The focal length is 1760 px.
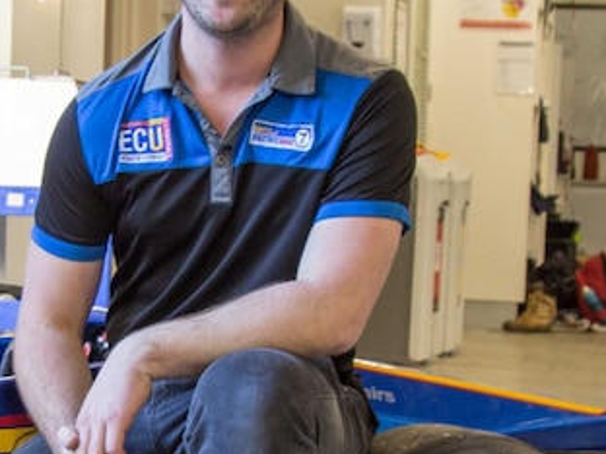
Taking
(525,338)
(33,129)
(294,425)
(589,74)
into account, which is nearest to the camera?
(294,425)

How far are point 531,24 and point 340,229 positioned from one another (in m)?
9.01

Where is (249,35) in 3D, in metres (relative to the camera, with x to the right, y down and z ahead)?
(-0.08, -0.28, 2.65)

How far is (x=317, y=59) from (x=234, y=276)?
35cm

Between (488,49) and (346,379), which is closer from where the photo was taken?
(346,379)

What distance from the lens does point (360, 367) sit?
3093 mm

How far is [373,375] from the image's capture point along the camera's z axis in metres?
3.15

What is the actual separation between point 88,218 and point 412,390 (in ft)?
2.68

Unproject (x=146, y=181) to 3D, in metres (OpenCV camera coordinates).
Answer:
(-0.23, -0.07, 2.64)

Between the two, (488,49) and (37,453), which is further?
(488,49)

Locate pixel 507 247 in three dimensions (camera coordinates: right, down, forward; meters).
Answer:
(1.30, 0.13, 11.36)

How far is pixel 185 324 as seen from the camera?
243 cm

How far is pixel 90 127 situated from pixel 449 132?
8.98 metres

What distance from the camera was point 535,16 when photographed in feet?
37.3

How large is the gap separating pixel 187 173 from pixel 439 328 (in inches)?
255

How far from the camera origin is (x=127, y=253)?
106 inches

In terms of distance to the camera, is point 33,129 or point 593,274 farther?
point 593,274

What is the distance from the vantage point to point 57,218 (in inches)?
105

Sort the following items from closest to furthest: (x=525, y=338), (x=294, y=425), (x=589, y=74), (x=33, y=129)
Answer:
1. (x=294, y=425)
2. (x=33, y=129)
3. (x=525, y=338)
4. (x=589, y=74)

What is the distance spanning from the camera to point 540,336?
10844 millimetres

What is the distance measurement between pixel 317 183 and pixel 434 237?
604 cm

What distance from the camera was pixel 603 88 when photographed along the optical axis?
16.4 m

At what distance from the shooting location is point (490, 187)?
11.5 metres
